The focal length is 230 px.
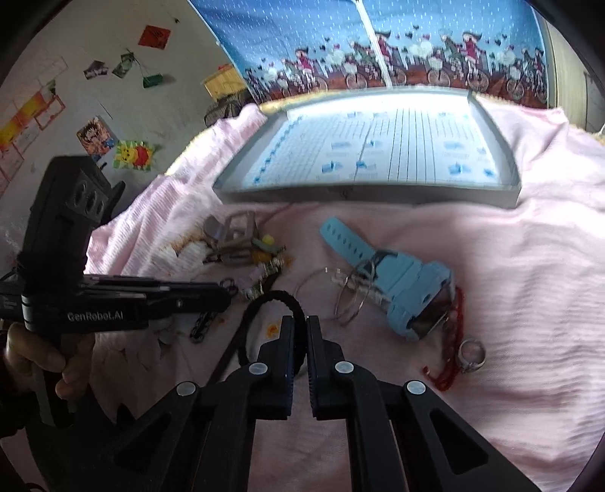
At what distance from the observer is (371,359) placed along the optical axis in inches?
4.59

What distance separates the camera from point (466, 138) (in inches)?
7.86

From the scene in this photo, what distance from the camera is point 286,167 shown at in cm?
29.3

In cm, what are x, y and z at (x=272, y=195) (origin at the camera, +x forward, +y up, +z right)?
(24.0, 7.3, -2.8)

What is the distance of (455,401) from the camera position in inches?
3.38

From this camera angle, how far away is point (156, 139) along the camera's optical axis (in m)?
1.61

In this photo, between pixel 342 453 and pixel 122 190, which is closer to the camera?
pixel 342 453

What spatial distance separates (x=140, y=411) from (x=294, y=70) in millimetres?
1255

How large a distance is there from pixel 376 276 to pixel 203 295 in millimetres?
108

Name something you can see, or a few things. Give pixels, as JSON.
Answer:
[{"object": "red bead bracelet", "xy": [452, 341]}, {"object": "black hair tie", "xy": [272, 295]}]

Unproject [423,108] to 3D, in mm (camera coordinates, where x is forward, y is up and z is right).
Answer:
(262, 239, 192)

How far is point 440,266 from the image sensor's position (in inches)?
3.93

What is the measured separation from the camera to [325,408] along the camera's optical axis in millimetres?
62

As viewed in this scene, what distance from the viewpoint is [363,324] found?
135mm

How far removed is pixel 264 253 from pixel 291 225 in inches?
1.57

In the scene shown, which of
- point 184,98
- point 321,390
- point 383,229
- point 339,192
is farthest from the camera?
point 184,98

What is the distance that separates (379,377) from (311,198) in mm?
173

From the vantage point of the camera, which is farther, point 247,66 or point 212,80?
point 212,80
